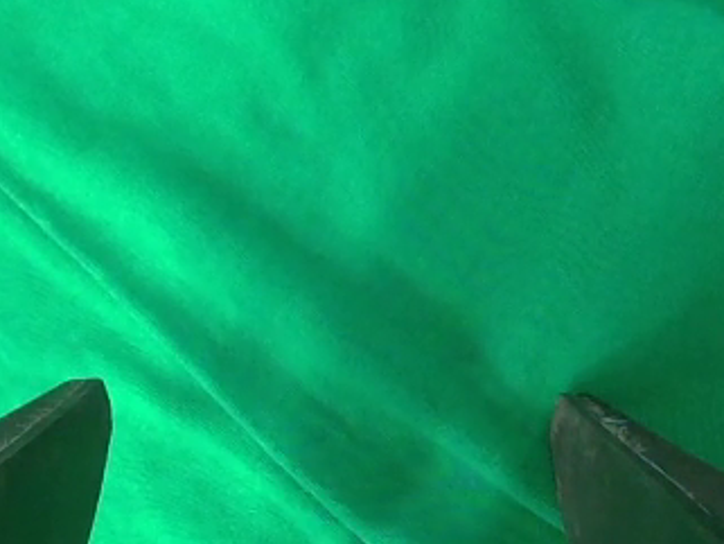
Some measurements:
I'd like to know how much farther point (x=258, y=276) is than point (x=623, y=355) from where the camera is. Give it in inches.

approximately 1.2 inches

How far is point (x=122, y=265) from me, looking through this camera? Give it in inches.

approximately 7.4 inches

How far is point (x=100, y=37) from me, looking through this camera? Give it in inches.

approximately 7.7 inches

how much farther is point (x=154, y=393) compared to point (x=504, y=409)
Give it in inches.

approximately 1.5 inches

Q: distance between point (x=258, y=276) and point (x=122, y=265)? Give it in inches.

approximately 1.3 inches

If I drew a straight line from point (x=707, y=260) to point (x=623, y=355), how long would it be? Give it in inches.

approximately 0.8 inches

